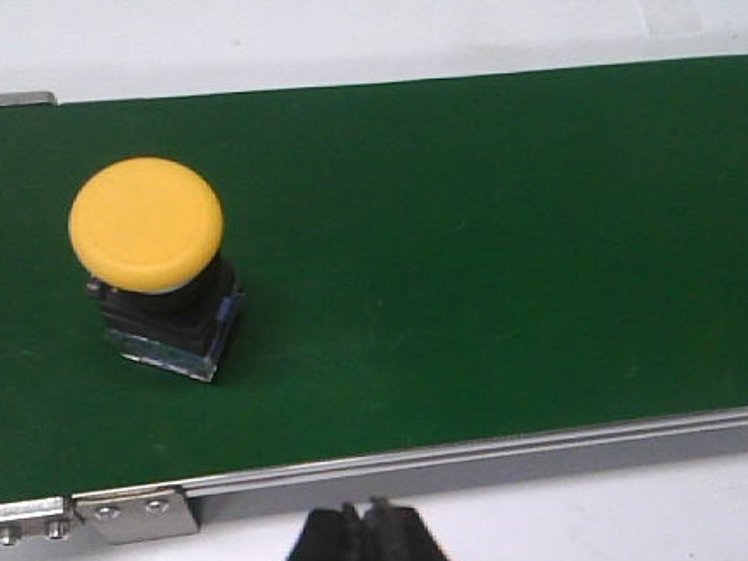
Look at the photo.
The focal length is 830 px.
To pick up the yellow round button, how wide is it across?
3.7 cm
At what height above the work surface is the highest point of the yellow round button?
14.2 cm
